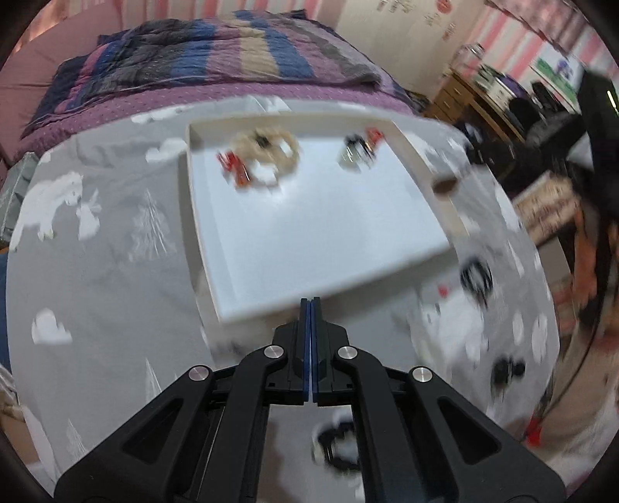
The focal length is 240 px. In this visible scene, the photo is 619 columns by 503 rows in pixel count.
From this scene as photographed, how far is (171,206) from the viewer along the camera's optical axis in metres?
0.222

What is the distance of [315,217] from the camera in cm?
26.3

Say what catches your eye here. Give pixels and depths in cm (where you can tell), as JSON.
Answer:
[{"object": "brown pendant", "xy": [445, 185], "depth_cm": 22.9}, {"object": "black coiled cord", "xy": [476, 276]}]

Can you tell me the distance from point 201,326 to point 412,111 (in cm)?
139.5

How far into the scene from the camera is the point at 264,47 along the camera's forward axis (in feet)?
3.093

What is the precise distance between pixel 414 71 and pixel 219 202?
304.9cm

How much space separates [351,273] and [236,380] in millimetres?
194

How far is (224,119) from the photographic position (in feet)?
0.841

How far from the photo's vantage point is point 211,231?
8.78 inches

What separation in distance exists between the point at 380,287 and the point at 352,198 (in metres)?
0.115

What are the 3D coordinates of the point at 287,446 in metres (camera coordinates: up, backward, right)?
(-0.173, -0.154, -0.019)

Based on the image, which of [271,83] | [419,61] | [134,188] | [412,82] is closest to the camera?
[134,188]

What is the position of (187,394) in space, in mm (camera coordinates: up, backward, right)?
(-44, -55, -36)

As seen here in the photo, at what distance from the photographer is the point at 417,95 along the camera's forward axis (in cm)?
240.4

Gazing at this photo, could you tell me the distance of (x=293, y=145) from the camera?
0.909 ft

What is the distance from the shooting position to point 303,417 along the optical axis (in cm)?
17.1

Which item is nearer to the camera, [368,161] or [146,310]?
[146,310]
